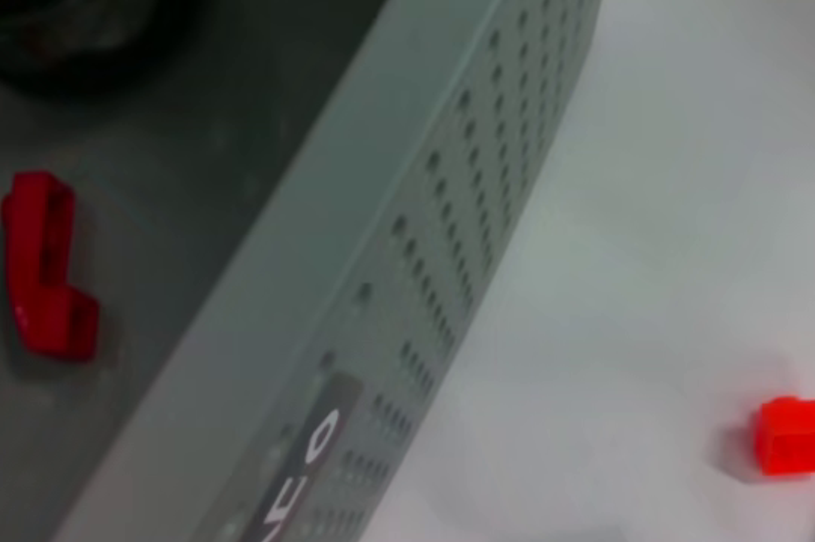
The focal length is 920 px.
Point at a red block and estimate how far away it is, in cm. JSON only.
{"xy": [44, 264], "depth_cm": 23.2}
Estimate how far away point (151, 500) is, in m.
0.077
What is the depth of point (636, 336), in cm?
23.4
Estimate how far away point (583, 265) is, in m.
0.240
